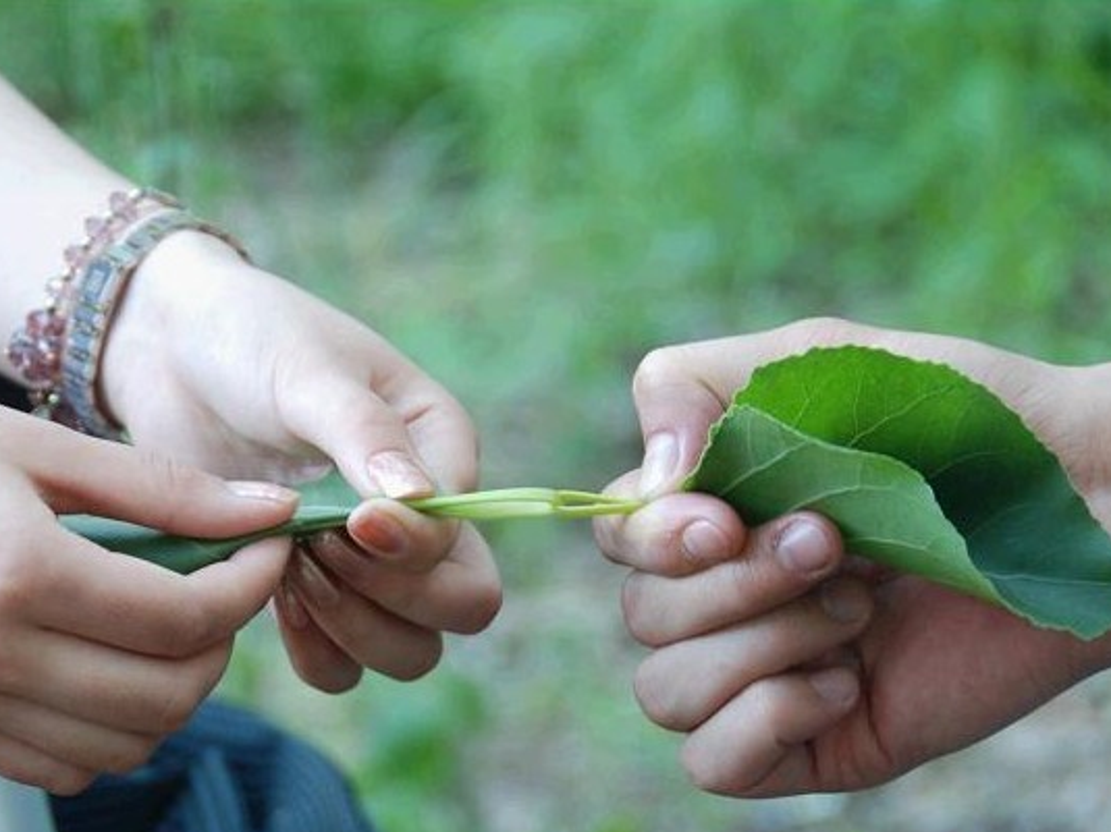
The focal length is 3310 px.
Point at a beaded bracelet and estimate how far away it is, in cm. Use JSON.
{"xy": [84, 322], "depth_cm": 78.5}
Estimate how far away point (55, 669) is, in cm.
66.6
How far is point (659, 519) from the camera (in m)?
0.710
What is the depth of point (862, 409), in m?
0.681
